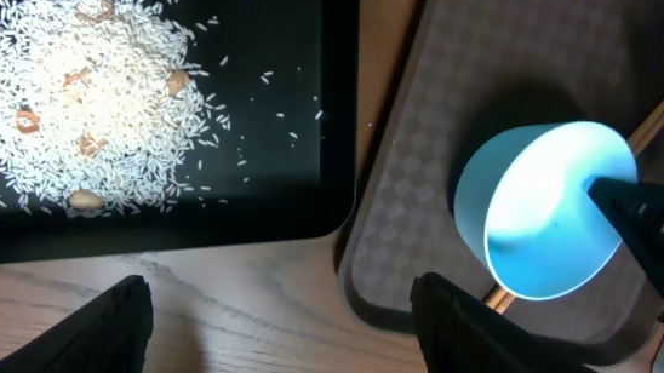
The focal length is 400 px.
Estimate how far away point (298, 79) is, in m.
0.255
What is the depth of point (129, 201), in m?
0.249
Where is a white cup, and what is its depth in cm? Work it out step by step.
Location: (538, 234)
Endpoints: (545, 125), (545, 299)
Apparent span = 299 − 125 = 174 px
Physical span ≈ 11.7 cm
Distance from the camera = focal length × physical span ÷ apparent span = 400 × 11.7 ÷ 174 = 26.9 cm
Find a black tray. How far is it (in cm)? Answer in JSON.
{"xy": [282, 1], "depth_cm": 24.5}
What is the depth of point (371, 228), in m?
0.284
